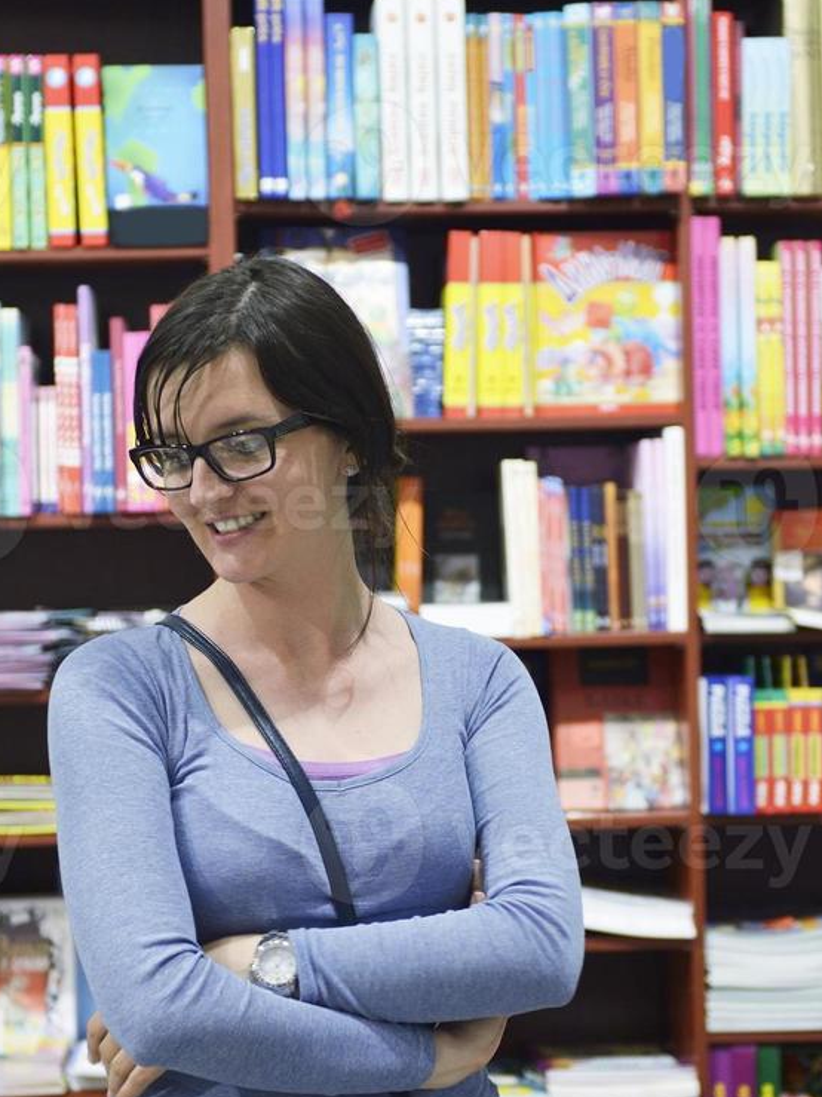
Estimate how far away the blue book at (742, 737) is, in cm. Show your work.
Opposite edges: (740, 676), (744, 815)
True size ≈ 24.7 cm
Size in pixels = √((744 − 740)² + (815 − 676)²) = 139 px
Focal length ≈ 1520 px
Depth = focal length × true size / size in pixels = 1520 × 24.7 / 139 = 270.1 cm
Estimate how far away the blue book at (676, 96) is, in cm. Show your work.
Opposite edges: (674, 3), (676, 192)
True size ≈ 33.5 cm
Size in pixels = √((676 − 674)² + (192 − 3)²) = 189 px
Depth = focal length × true size / size in pixels = 1520 × 33.5 / 189 = 269.4 cm
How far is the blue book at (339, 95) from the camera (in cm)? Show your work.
Opposite edges: (337, 12), (341, 200)
True size ≈ 33.0 cm
Size in pixels = √((341 − 337)² + (200 − 12)²) = 188 px
Depth = focal length × true size / size in pixels = 1520 × 33.0 / 188 = 266.8 cm
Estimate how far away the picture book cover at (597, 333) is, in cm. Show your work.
Opposite edges: (606, 232), (606, 413)
True size ≈ 32.5 cm
Size in pixels = 413 − 232 = 181 px
Depth = focal length × true size / size in pixels = 1520 × 32.5 / 181 = 272.9 cm
